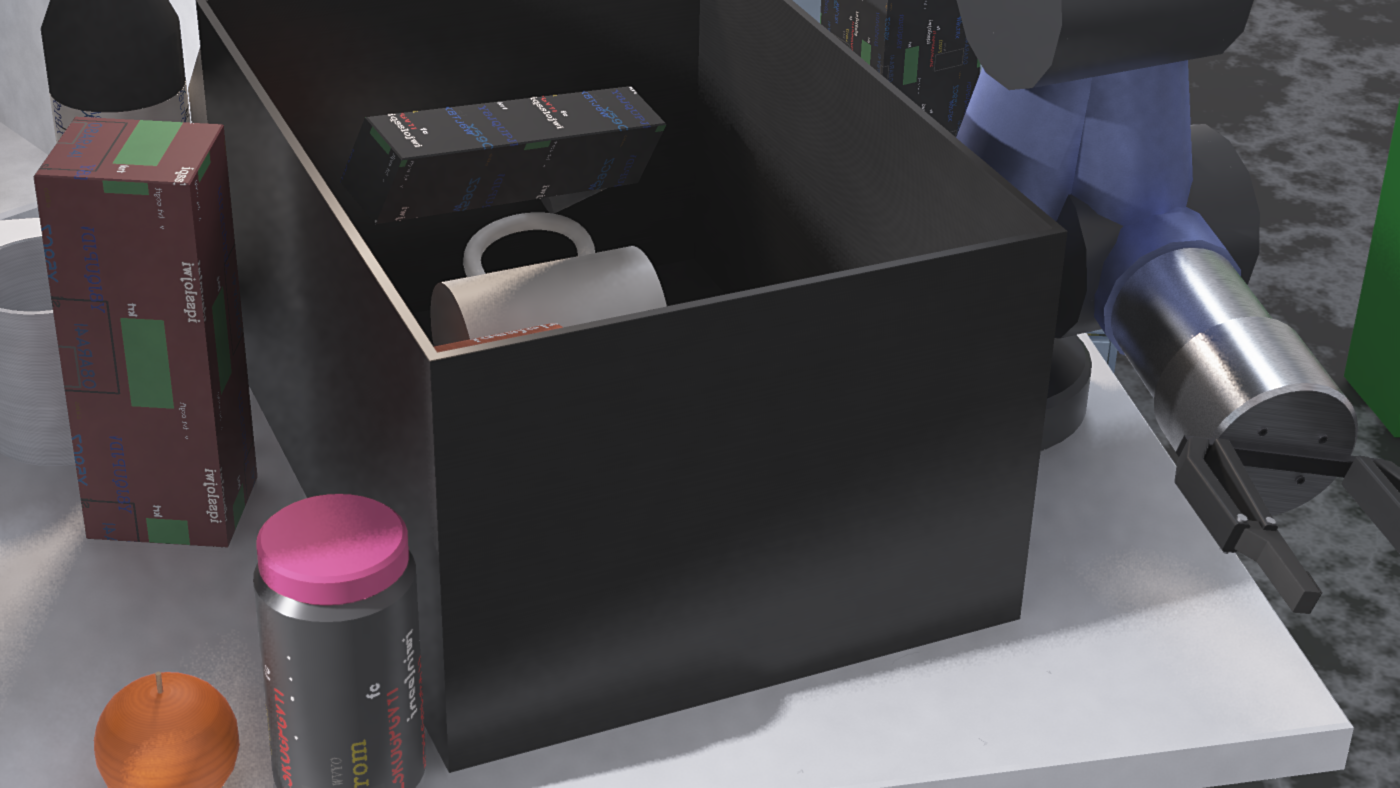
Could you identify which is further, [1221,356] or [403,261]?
[403,261]

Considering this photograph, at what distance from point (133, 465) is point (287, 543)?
0.230m

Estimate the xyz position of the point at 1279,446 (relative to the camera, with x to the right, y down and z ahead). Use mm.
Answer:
(274, 25, 1092)

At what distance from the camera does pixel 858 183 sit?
121.7cm

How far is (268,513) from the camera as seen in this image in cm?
121.9

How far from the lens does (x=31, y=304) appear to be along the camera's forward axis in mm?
1287

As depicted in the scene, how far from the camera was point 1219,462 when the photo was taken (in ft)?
3.491

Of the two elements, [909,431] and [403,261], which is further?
[403,261]

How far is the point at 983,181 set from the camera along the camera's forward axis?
1.092m

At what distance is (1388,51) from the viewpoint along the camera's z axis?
3.264 m

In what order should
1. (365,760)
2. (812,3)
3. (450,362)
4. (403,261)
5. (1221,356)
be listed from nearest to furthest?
(450,362) < (365,760) < (1221,356) < (403,261) < (812,3)

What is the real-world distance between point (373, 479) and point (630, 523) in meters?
0.133

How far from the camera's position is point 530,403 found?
0.965 m

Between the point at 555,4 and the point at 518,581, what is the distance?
43.9cm

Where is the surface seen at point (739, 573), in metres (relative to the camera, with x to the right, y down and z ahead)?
(0.018, 0.082, 1.063)

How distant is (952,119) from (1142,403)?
1.083m

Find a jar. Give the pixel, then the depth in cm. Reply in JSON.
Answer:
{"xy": [340, 645], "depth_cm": 96.6}

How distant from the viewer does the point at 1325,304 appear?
2651 mm
